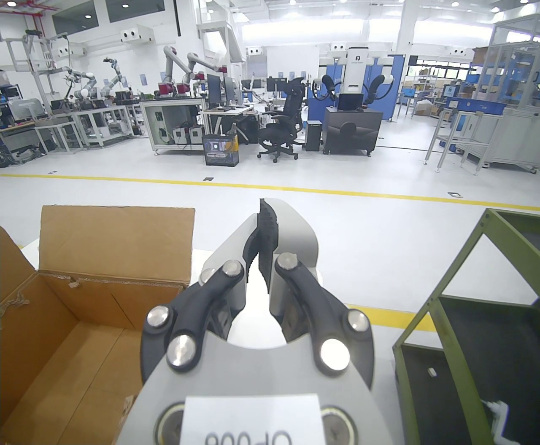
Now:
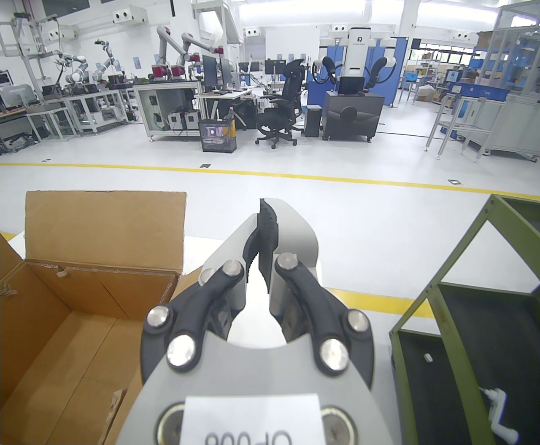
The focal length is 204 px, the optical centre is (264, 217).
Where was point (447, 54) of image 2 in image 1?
[444, 70]
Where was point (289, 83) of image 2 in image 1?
[290, 100]
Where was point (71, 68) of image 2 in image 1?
[79, 84]
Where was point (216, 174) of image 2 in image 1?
[219, 187]
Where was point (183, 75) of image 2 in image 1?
[188, 92]
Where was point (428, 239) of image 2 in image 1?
[429, 252]
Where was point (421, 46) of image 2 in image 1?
[418, 62]
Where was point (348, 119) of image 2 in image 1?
[347, 134]
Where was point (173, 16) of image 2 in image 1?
[178, 35]
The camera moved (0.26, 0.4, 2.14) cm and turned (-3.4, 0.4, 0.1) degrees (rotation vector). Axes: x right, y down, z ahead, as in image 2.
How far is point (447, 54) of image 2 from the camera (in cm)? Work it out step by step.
In image 1: (444, 70)
Lens distortion: too large to triangulate
Estimated depth ≈ 509.1 cm
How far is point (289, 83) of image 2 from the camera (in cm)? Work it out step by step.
In image 1: (290, 100)
Lens distortion: small
Corrected for the turn = (290, 100) rotated by (3.4, -0.4, -0.1) degrees = (289, 83)
Disparity in x = 289 − 289 = 0 px, too small to triangulate
Estimated depth ≈ 283.6 cm
